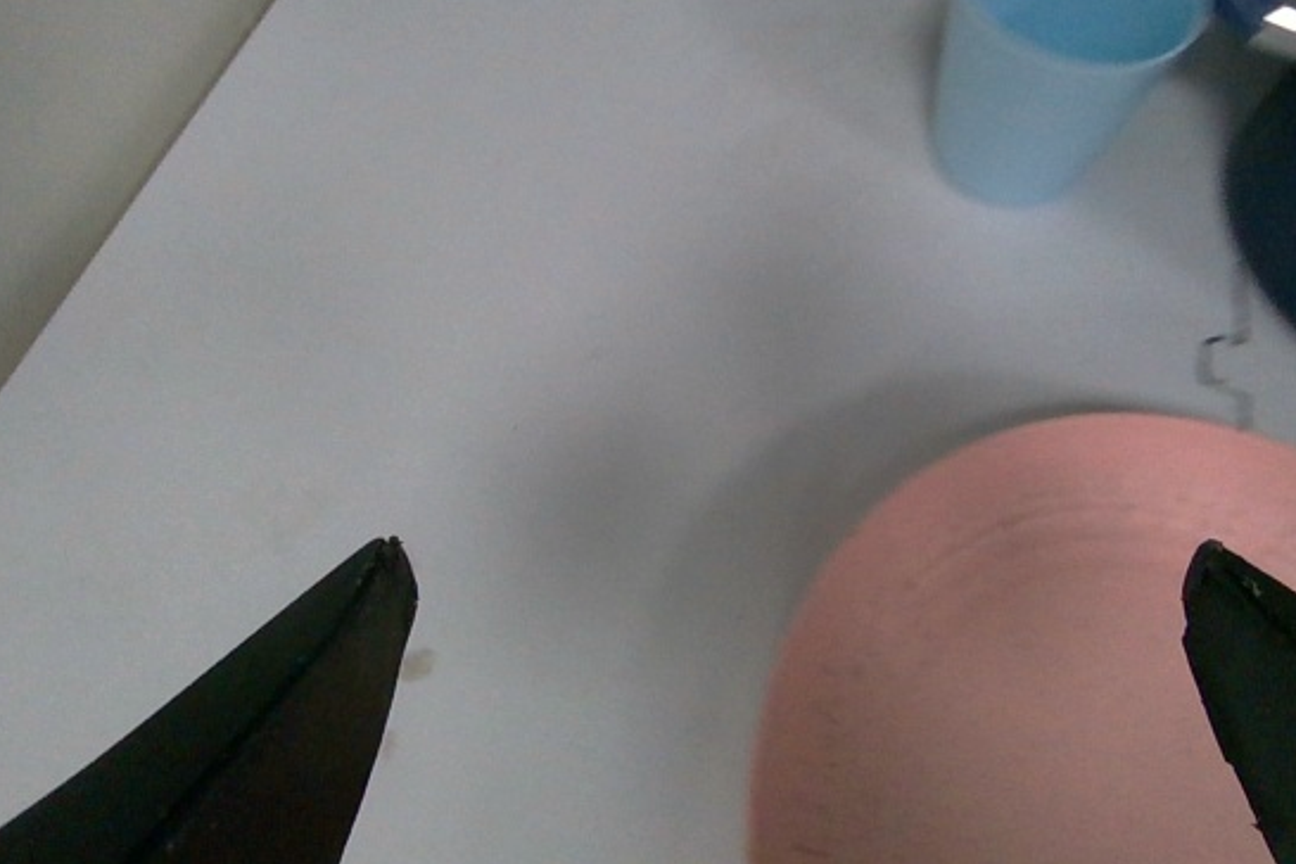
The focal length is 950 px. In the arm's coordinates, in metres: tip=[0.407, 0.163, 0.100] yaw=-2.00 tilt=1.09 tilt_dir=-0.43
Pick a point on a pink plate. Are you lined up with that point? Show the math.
Pink plate: pixel (986, 732)
Where the gripper would land if lowered straight down: (703, 798)
Error right in the picture: about 0.081 m
Error up in the picture: about 0.018 m
Picture right, in the arm's axes = (cos(yaw), sin(yaw)) = (cos(-2.00), sin(-2.00)) = (-0.416, -0.909)
Picture up, in the arm's axes = (-sin(yaw), cos(yaw)) = (0.909, -0.416)
Move = error right * picture right + error up * picture up = 0.081 * (-0.416, -0.909) + 0.018 * (0.909, -0.416) = (-0.017, -0.081) m
Target = tip + move = (0.407, 0.163) + (-0.017, -0.081) = (0.390, 0.082) m
Length of the move = sqrt((-0.017)^2 + (-0.081)^2) = 0.083 m
Lined up (within 0.02 m)? 0.083 >= 0.02, so no
